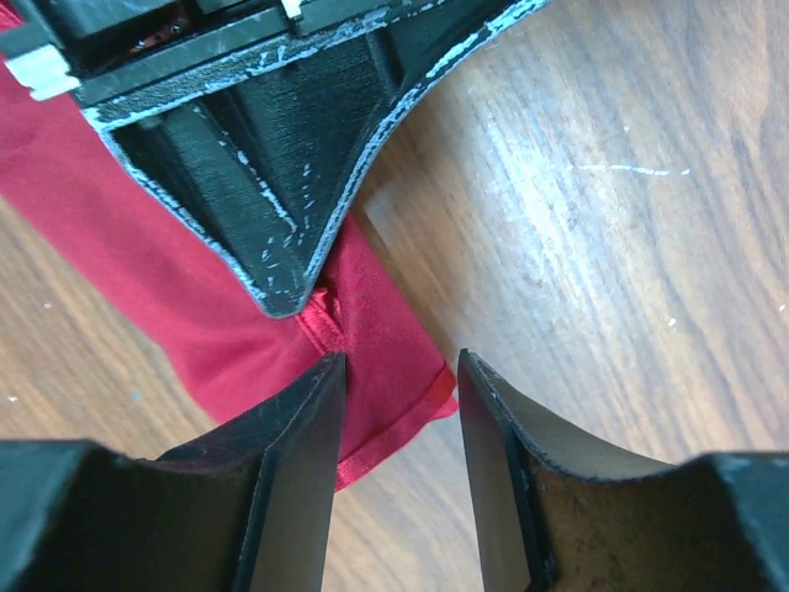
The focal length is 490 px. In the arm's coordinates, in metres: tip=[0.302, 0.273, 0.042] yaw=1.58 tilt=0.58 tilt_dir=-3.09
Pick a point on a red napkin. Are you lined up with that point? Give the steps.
Red napkin: at (234, 357)
Spot straight below the gripper: (401, 348)
Error right in the picture ≈ -0.059 m
Error up in the picture ≈ -0.006 m
Picture right, in the arm's axes = (cos(yaw), sin(yaw)) = (cos(1.58), sin(1.58)) = (-0.009, 1.000)
Picture up, in the arm's axes = (-sin(yaw), cos(yaw)) = (-1.000, -0.009)
Move = error right × picture right + error up × picture up = -0.059 × (-0.009, 1.000) + (-0.006) × (-1.000, -0.009) = (0.007, -0.059) m
Goal = tip + move = (0.302, 0.273) + (0.007, -0.059) = (0.309, 0.214) m
Length of the move = √(0.007² + (-0.059)²) = 0.059 m
Lined up (within 0.02 m)? 0.059 ≥ 0.02, so no
